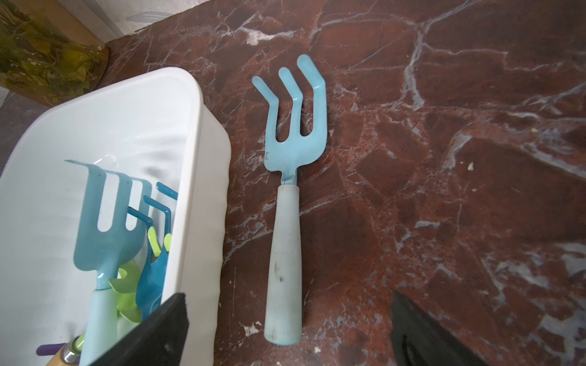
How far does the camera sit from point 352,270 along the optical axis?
149mm

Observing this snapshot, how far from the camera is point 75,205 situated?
0.252m

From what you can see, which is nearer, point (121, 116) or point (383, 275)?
point (383, 275)

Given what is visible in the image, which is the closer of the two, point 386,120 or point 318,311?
point 318,311

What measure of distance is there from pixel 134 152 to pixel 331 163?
0.245 m

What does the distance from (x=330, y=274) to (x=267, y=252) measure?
0.054 meters

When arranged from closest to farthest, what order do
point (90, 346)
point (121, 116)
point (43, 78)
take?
point (90, 346) → point (121, 116) → point (43, 78)

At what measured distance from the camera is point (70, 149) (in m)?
0.246

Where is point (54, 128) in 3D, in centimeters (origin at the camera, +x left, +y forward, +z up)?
(25.8, 22.8, 5.8)

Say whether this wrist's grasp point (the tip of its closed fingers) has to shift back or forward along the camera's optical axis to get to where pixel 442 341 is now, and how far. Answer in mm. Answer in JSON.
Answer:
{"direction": "back", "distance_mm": 31}

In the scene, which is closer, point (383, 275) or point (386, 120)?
point (383, 275)

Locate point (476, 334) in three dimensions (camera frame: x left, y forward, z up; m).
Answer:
(-0.111, 0.119, -0.081)

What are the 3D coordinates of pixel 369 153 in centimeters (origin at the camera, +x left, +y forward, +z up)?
(-6.9, 17.0, 2.4)

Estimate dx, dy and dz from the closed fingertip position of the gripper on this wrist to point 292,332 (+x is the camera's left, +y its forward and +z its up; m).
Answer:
(-0.003, 0.037, -0.038)

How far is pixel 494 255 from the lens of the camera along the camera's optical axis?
4.98 inches

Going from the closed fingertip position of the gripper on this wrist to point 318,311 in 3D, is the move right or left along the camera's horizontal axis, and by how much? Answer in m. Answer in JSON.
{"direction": "right", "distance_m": 0.023}

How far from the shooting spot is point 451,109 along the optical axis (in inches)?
6.23

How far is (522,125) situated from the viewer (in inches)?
5.54

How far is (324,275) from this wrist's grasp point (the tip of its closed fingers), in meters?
0.067

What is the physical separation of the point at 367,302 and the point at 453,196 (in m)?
0.090

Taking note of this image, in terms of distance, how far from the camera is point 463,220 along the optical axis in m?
0.136

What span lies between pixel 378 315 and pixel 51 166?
36.3 cm

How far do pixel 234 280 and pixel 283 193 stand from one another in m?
0.082

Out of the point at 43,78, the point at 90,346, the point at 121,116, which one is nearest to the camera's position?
the point at 90,346

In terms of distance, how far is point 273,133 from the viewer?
20.1cm

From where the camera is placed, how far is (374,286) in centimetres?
14.2

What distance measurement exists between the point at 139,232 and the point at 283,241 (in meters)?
0.153
